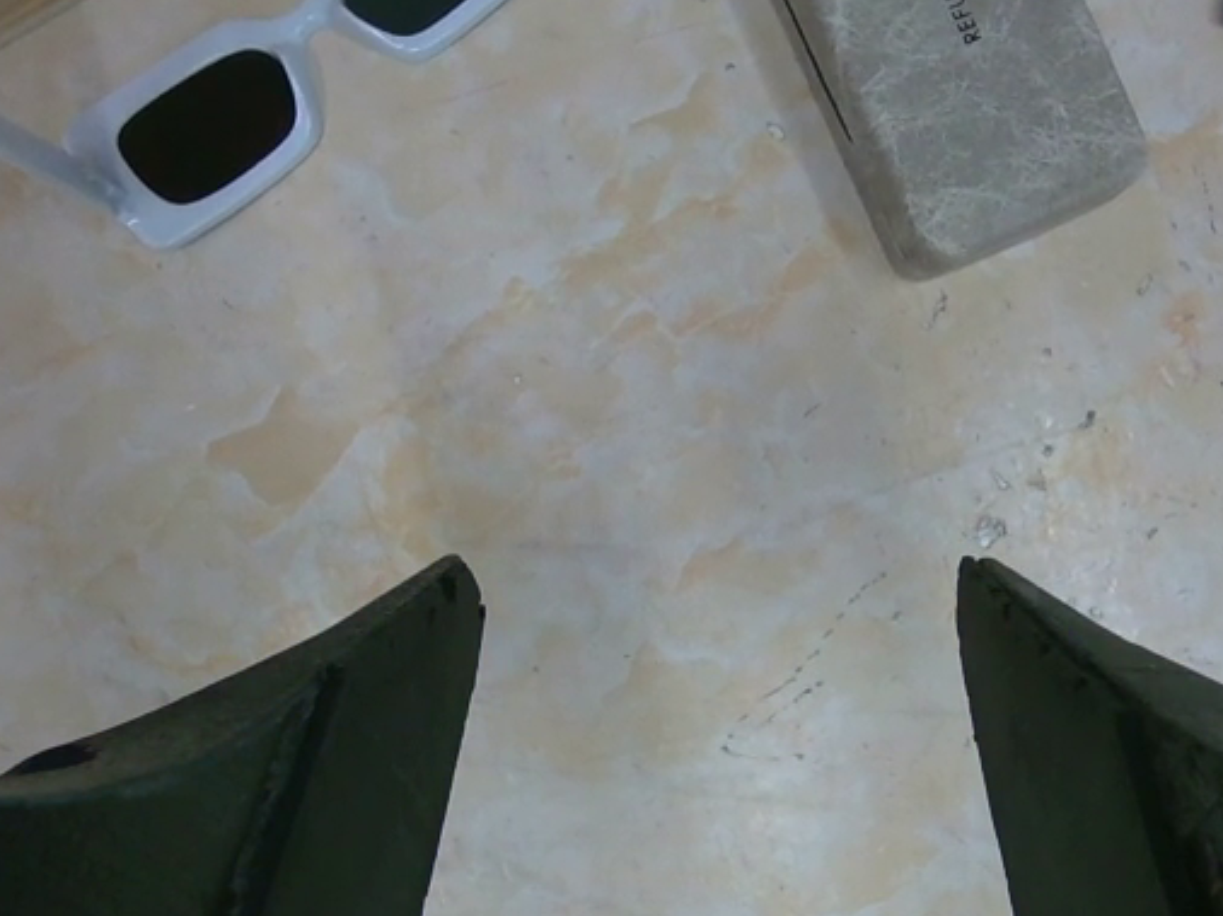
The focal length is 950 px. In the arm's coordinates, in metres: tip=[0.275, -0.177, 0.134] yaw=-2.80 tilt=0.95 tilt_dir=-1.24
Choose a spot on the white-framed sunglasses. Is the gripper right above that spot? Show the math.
White-framed sunglasses: at (223, 124)
Where the gripper would land: (717, 562)
Error right in the image ≈ -0.137 m
Error up in the image ≈ 0.122 m
Image right, in the arm's axes = (cos(yaw), sin(yaw)) = (cos(-2.80), sin(-2.80)) = (-0.942, -0.335)
Image up, in the arm's axes = (-sin(yaw), cos(yaw)) = (0.335, -0.942)
Move = error right · image right + error up · image up = -0.137 · (-0.942, -0.335) + 0.122 · (0.335, -0.942) = (0.170, -0.069) m
New position = tip + move = (0.275, -0.177) + (0.170, -0.069) = (0.445, -0.246) m
Length of the move = √(0.170² + (-0.069)²) = 0.183 m
Lined up (within 0.02 m)? 0.183 ≥ 0.02, so no
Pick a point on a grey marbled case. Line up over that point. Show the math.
Grey marbled case: at (943, 64)
Where the gripper would land: (717, 562)
Error right in the image ≈ 0.058 m
Error up in the image ≈ 0.126 m
Image right, in the arm's axes = (cos(yaw), sin(yaw)) = (cos(-2.80), sin(-2.80)) = (-0.942, -0.335)
Image up, in the arm's axes = (-sin(yaw), cos(yaw)) = (0.335, -0.942)
Move = error right · image right + error up · image up = 0.058 · (-0.942, -0.335) + 0.126 · (0.335, -0.942) = (-0.012, -0.138) m
New position = tip + move = (0.275, -0.177) + (-0.012, -0.138) = (0.263, -0.315) m
Length of the move = √((-0.012)² + (-0.138)²) = 0.139 m
Lined up already (within 0.02 m)? 0.139 ≥ 0.02, so no
